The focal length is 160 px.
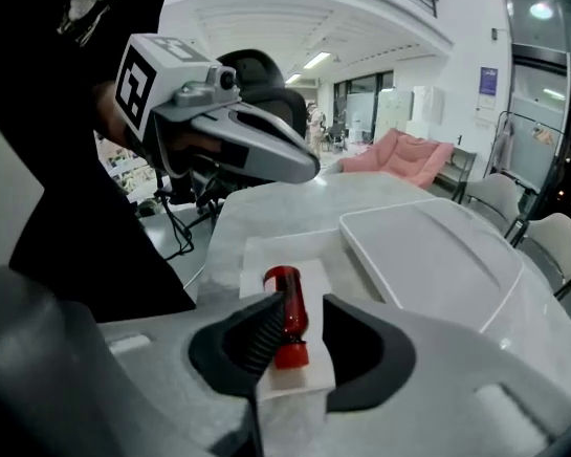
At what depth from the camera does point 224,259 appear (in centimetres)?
28.6

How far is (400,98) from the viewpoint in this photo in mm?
1977

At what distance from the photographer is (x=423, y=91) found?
1527 millimetres

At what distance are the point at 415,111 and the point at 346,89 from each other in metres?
3.378

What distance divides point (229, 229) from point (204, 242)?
128.9 centimetres

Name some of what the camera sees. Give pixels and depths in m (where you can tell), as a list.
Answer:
- flat white plastic lid [434, 256]
- small white box [300, 373]
- table [266, 203]: 0.431 m
- small red bottle [290, 303]
- white sheet [261, 256]

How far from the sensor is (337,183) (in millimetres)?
499

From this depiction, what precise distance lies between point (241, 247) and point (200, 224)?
5.125ft

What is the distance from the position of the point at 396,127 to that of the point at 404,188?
326.8 centimetres

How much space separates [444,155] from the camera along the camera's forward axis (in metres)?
0.724

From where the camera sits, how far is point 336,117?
488.0 centimetres

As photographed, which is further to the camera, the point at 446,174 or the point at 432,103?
the point at 446,174

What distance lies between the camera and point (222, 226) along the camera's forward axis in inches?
14.33

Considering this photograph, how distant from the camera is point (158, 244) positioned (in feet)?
4.801

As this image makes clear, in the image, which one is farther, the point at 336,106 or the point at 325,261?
the point at 336,106

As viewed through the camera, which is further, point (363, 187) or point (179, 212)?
point (179, 212)

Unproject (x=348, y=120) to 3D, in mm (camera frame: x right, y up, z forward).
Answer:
(2065, 3650, 4349)

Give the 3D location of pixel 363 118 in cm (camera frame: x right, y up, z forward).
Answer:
(229.1, 329.7, 376.8)
